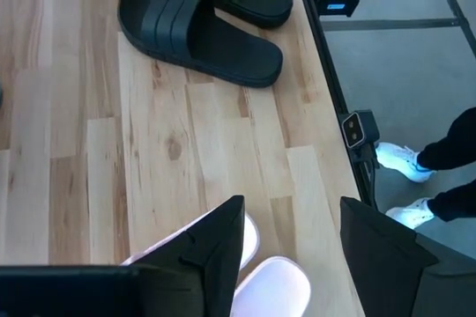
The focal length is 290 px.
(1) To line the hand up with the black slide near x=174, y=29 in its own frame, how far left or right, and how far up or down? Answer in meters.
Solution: Go 0.143 m left and 0.092 m up.
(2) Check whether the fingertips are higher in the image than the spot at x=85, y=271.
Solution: Yes.
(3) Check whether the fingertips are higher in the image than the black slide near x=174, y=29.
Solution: No.
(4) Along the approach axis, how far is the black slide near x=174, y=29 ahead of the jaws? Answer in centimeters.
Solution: Estimated 32.6 cm.
